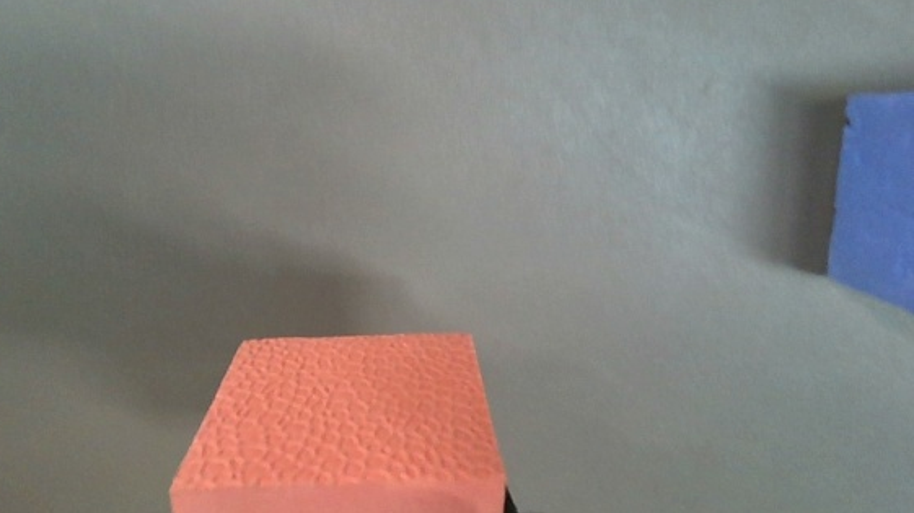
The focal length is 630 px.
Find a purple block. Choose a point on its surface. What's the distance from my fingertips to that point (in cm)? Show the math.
Where the fingertips would meet: pixel (355, 474), depth ≈ 16.4 cm
Purple block: pixel (872, 238), depth ≈ 19.8 cm
Ahead = object depth - fingertip depth = 19.8 - 16.4 = 3.4 cm
Right of the fingertips ≈ 16.1 cm
Down from the fingertips ≈ -6.2 cm
Straight-line distance = √(ahead² + right² + down²) = √(3.4² + 16.1² + (-6.2)²) = 17.6 cm
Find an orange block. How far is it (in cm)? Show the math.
Location: (339, 482)
Edge pixels: (173, 484), (504, 484)
Span in the image = 504 - 173 = 331 px
Physical span ≈ 5.7 cm
Depth = focal length × physical span / span in the image = 630 × 5.7 / 331 = 10.8 cm
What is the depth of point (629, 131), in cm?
20.9
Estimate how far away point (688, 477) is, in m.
0.239
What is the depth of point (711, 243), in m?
0.217
